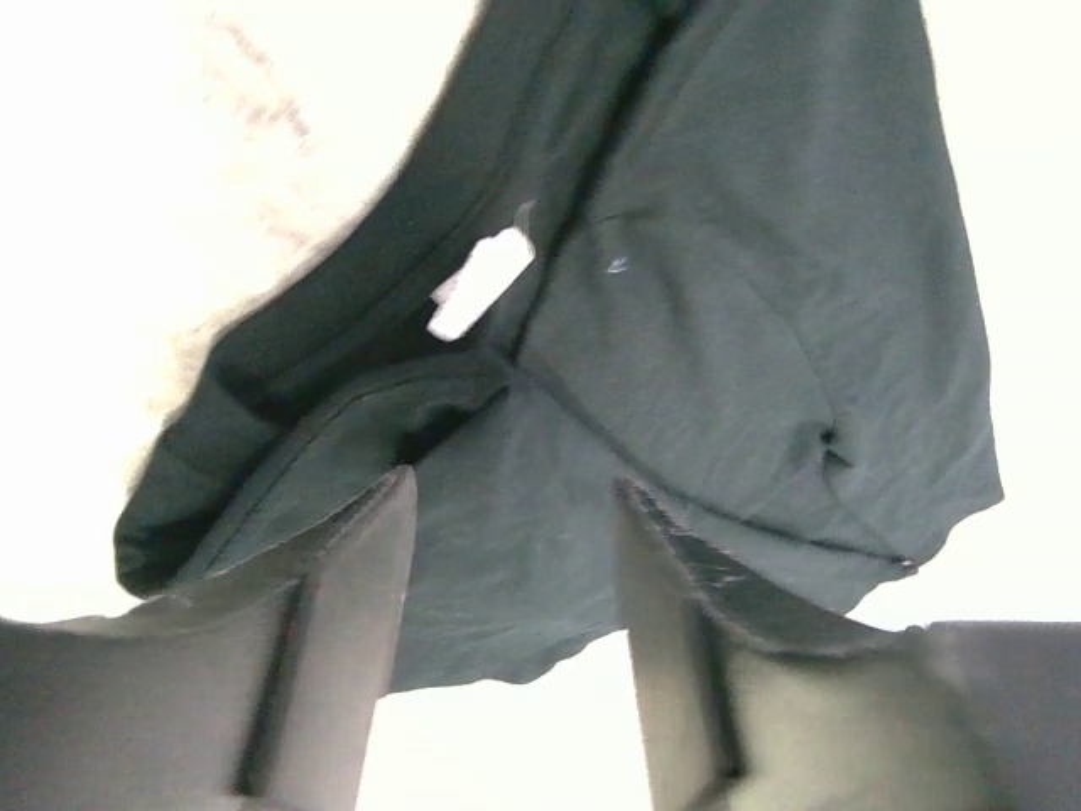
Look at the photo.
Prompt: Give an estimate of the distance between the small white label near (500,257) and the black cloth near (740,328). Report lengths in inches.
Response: 5

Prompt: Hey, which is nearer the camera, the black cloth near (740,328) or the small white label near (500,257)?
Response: small white label

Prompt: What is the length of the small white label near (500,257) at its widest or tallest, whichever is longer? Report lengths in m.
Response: 0.04

